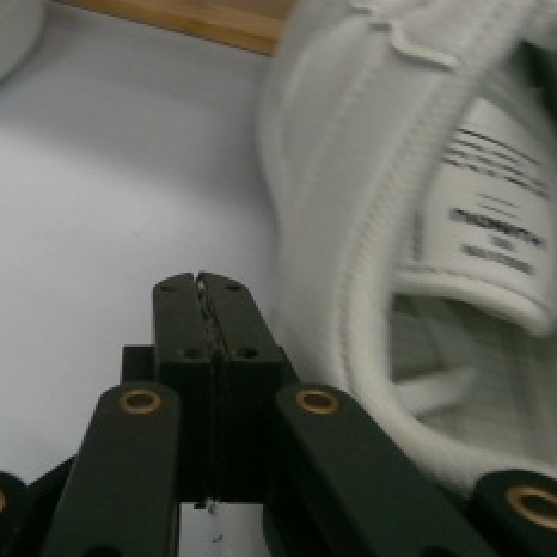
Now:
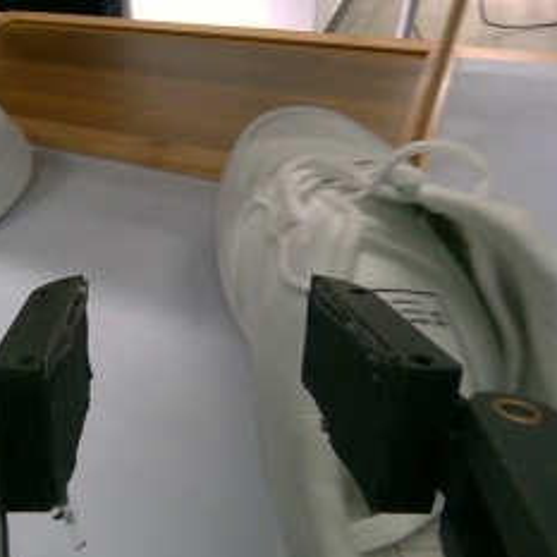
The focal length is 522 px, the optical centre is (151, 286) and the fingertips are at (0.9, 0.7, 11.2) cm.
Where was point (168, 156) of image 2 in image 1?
[208, 19]
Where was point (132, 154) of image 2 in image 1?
[165, 12]
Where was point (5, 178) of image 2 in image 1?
[11, 27]
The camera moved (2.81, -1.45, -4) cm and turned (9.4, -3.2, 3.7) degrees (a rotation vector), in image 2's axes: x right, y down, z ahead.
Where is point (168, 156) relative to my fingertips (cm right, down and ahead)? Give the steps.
Same point in image 1: (208, 19)
Lens distortion: small
Without the rotation = (208, 19) rotated by (-9.4, 3.2, -3.7) degrees = (219, 114)
Shift in x = 219 - 168 = 51 px
Pixels from centre = 219 - 151 = 68 px
Depth = (focal length · move right - pixels from centre · move ahead) / shift = (522 · 2.81 - 68 · (-4)) / 51 = (1466.82 - (-272)) / 51 = 1738.82 / 51 = 34.1 cm
Right of the camera = (x - centre x) · depth / focal length = (168 - 151) · 34.1 / 522 = 1.1 cm
Down from the camera = (y - centre y) · depth / focal length = (156 - 286) · 34.1 / 522 = -8.5 cm
From the fingertips = (right, down, depth) - fingertips = (1.1, -8.5, 34.1) - (0.9, 0.7, 11.2) = (0.2, -9.2, 22.9) cm
Between the fingers? no
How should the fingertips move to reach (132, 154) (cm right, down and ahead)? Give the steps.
Same point in image 1: (165, 12)
Lens distortion: small
Without the rotation = (165, 12) rotated by (-9.4, 3.2, -3.7) degrees = (178, 112)
Shift in x = 178 - 132 = 46 px
Pixels from centre = 178 - 151 = 27 px
Depth = (focal length · move right - pixels from centre · move ahead) / shift = (522 · 2.81 - 27 · (-4)) / 46 = (1466.82 - (-108)) / 46 = 1574.82 / 46 = 34.2 cm
Right of the camera = (x - centre x) · depth / focal length = (132 - 151) · 34.2 / 522 = -1.2 cm
Down from the camera = (y - centre y) · depth / focal length = (154 - 286) · 34.2 / 522 = -8.6 cm
From the fingertips = (right, down, depth) - fingertips = (-1.2, -8.6, 34.2) - (0.9, 0.7, 11.2) = (-2.1, -9.3, 23.0) cm
Between the fingers? no
